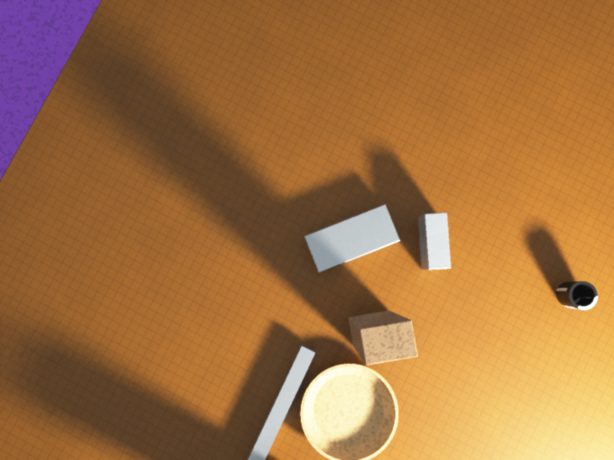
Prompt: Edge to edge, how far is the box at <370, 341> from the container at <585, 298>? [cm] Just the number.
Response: 19.9

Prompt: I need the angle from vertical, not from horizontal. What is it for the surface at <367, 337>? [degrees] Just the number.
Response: 89

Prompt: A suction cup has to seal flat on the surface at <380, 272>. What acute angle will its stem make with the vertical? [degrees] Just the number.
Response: 0

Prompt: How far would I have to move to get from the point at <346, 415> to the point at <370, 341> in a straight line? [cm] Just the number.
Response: 18.1

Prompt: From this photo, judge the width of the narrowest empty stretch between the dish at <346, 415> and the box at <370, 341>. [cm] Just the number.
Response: 1.8

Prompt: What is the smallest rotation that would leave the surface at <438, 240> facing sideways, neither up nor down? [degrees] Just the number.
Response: 90

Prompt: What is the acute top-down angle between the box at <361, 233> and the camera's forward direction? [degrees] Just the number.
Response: 67

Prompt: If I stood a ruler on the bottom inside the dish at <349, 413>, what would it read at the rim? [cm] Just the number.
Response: 1.7

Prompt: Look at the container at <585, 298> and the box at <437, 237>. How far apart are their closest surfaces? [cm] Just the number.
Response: 13.7

